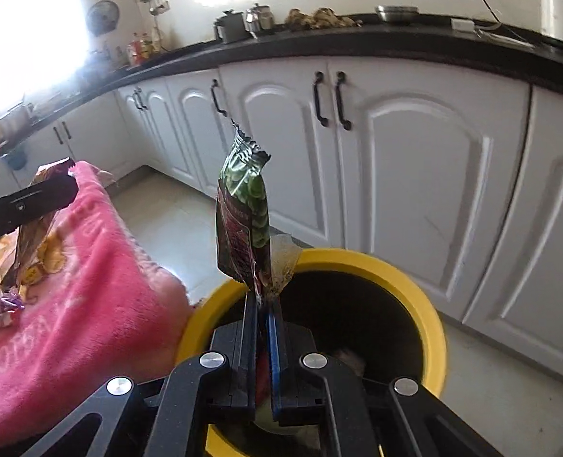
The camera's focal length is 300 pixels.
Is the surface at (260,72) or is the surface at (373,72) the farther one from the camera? the surface at (260,72)
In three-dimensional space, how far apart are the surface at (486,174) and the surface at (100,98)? roughly 198.2 cm
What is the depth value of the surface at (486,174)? roughly 42.1 cm
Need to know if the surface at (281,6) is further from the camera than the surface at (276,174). yep
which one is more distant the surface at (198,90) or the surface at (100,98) the surface at (100,98)
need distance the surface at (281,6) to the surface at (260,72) roughly 71.8 cm
